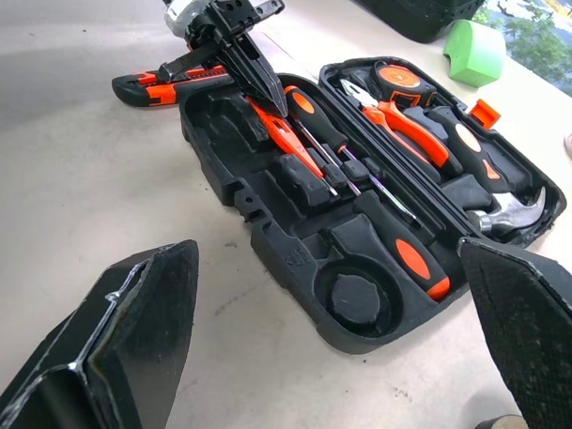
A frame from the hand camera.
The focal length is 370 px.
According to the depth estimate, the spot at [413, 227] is 28.7 cm from the camera.
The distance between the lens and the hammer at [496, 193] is 33.0 cm.
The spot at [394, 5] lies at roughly 51.2 cm from the camera.
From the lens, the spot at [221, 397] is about 19.6 cm away.
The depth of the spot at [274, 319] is 22.9 cm.
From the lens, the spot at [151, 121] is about 30.9 cm away.
